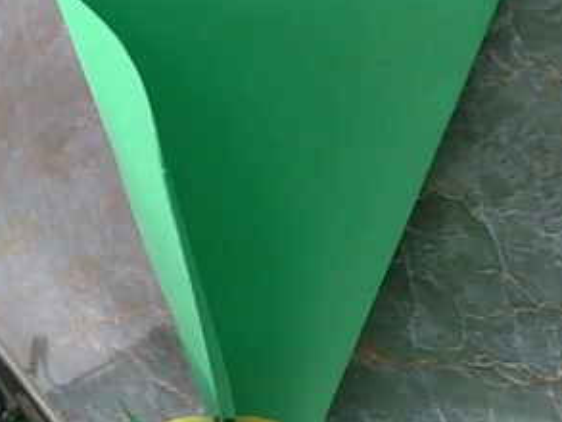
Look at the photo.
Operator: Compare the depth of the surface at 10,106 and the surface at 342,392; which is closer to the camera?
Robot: the surface at 342,392
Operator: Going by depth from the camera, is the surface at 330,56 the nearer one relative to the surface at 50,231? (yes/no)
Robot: yes
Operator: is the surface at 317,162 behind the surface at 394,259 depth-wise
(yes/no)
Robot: no
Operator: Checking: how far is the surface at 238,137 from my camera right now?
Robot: 3.9 inches
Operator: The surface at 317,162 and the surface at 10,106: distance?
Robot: 11.7 inches
